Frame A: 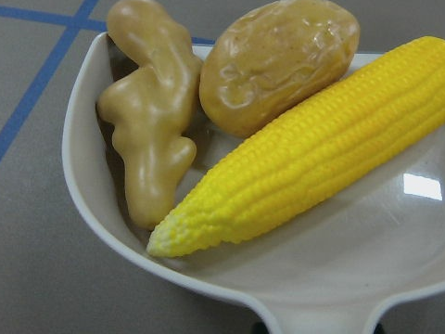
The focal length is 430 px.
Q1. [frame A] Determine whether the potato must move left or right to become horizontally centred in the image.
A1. left

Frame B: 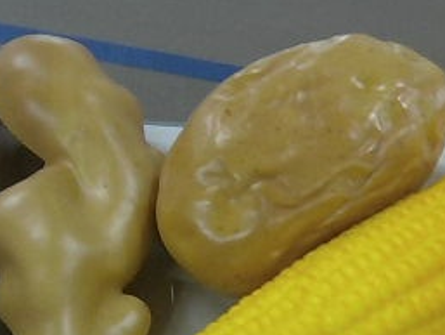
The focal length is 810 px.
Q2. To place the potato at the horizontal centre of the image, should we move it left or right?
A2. left

